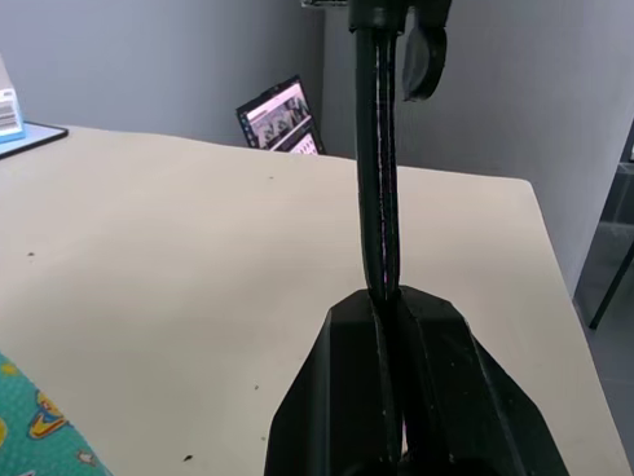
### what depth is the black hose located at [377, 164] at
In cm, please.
Measured from the camera, the black hose located at [377, 164] is 9.5 centimeters away.

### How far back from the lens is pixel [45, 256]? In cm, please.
From where the picture was taken, pixel [45, 256] is about 37.9 centimeters away.

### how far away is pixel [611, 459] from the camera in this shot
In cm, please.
The camera sees pixel [611, 459] at a depth of 23.7 centimeters.

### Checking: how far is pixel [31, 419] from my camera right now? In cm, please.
Measured from the camera, pixel [31, 419] is 13.5 centimeters away.

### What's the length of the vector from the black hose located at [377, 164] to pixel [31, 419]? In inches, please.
The segment joining the black hose located at [377, 164] and pixel [31, 419] has a length of 4.5 inches.

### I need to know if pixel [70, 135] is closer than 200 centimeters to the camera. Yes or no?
yes

